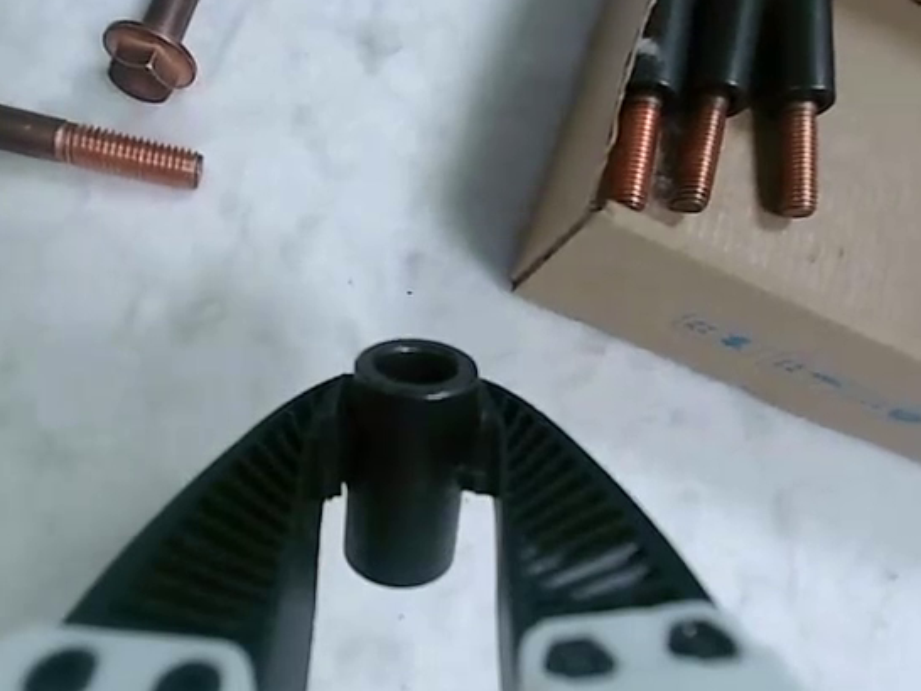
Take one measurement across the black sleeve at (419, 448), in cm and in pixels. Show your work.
True span ~ 4.2 cm
Endpoints: (419, 339), (419, 585)
Span in the image = 585 - 339 = 246 px
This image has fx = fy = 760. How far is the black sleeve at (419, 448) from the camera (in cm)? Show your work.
Depth = focal length * true span / span in the image = 760 * 4.2 / 246 = 13.0 cm
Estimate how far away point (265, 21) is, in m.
0.20
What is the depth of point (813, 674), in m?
0.17
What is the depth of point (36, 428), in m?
0.16
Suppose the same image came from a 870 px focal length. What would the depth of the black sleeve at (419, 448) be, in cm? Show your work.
Depth = focal length * true span / span in the image = 870 * 4.2 / 246 = 14.9 cm
